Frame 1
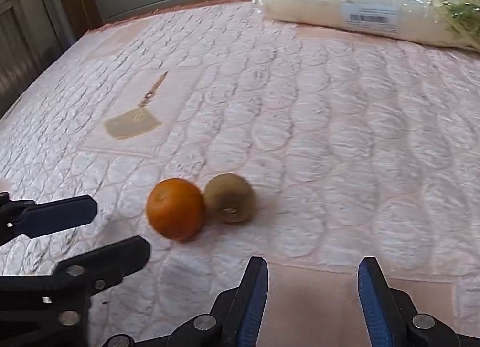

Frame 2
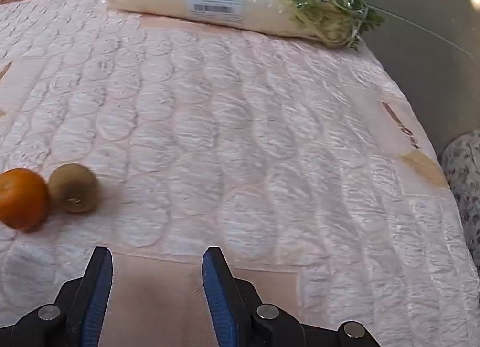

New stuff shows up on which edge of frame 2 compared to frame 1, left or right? Right.
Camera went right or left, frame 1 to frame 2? Right.
